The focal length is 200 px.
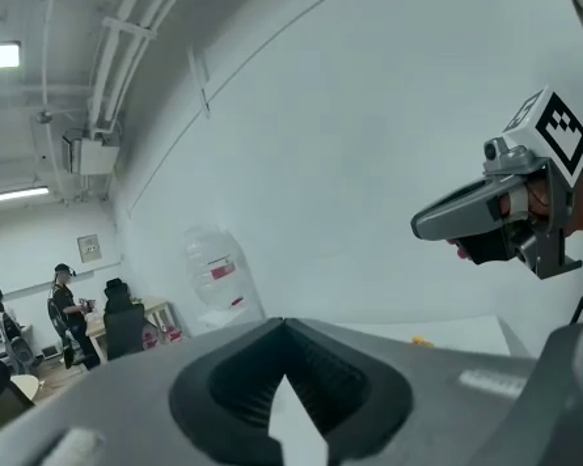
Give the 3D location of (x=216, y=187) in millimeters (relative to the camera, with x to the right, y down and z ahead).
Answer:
(-465, -280, 1157)

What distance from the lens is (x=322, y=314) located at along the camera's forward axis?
923 millimetres

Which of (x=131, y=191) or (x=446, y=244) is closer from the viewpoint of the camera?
(x=446, y=244)

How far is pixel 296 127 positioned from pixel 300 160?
0.480ft

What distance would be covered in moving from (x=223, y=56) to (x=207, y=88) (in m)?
0.229

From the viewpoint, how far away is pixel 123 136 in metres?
2.137

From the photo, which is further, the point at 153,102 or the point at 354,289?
the point at 153,102

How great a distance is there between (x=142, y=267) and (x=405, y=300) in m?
3.420

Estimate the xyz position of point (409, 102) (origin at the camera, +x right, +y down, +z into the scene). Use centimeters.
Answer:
(40.3, -43.0, 53.2)

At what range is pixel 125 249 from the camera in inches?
127.63

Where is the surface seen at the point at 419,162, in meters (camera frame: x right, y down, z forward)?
(0.428, -0.226, 0.570)

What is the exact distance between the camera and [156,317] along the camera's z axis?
8.623 ft

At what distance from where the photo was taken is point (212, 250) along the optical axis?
3.442 ft

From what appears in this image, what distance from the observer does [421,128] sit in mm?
538

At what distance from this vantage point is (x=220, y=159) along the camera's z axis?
3.563 ft

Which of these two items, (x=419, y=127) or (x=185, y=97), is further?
(x=185, y=97)

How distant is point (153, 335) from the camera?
5.740 ft

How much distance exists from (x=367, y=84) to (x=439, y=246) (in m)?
0.627

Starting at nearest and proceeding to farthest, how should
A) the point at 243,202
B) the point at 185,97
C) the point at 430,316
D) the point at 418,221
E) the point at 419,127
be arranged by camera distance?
the point at 418,221 → the point at 419,127 → the point at 430,316 → the point at 243,202 → the point at 185,97

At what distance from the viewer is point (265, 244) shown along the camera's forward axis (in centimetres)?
103.2

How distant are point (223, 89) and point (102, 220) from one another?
179.81 inches

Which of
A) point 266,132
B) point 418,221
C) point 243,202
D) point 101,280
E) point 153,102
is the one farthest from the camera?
point 101,280

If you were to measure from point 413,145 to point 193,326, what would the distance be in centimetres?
237.5
